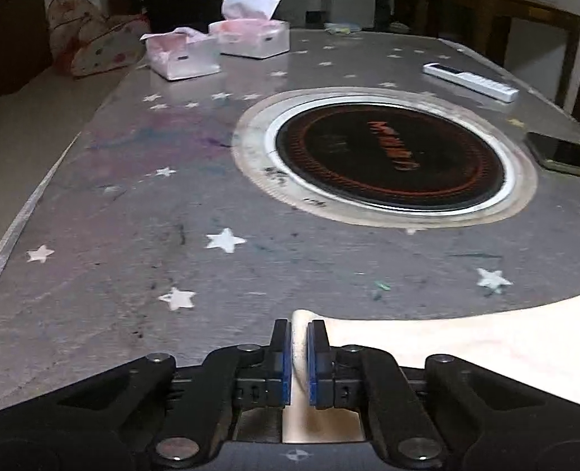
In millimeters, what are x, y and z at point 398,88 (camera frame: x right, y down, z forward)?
(153, -208, 546)

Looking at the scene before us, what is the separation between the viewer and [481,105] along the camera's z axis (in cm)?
51.4

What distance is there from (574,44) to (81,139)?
8.522ft

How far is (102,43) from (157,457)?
3414 mm

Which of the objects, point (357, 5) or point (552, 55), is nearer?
point (552, 55)

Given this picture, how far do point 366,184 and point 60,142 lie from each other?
2.098 meters

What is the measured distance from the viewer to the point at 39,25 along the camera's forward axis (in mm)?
2939

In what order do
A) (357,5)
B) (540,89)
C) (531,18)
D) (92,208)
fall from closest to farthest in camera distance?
1. (92,208)
2. (531,18)
3. (540,89)
4. (357,5)

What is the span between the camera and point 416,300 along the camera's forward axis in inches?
9.30

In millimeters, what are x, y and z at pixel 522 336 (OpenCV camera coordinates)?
(132, 58, 205)

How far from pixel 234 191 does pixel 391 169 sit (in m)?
0.145

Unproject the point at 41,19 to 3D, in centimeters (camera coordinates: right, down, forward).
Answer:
(-233.1, -199.4, 295.2)

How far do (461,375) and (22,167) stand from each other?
2.197 meters

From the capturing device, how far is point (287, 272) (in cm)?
25.6

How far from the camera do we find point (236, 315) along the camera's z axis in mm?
227

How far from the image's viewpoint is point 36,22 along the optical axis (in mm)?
2898

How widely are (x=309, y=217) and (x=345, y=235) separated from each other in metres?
0.032

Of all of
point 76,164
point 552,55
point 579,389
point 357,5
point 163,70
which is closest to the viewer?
point 579,389

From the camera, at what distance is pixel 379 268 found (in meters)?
0.259

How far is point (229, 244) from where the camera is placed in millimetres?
277

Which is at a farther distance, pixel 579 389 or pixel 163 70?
pixel 163 70

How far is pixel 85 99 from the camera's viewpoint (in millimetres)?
2432
